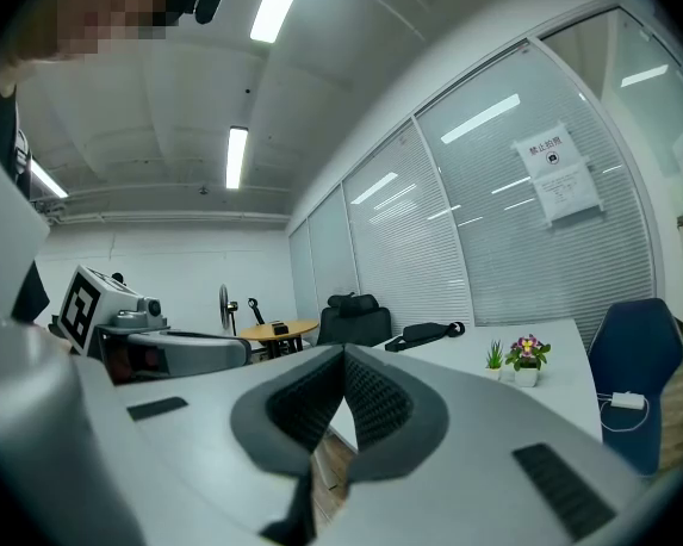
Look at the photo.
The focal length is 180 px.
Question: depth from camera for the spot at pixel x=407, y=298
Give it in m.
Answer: That's 1.381 m.

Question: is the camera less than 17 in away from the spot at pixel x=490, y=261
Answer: No

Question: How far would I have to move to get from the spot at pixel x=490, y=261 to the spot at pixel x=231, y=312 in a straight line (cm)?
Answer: The distance is about 332.8 cm.

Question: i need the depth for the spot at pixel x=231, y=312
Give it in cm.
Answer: That's 270.8 cm.

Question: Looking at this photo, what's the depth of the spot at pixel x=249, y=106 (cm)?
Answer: Looks like 172.5 cm.

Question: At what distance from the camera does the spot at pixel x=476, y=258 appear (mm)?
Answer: Looks like 920 mm.

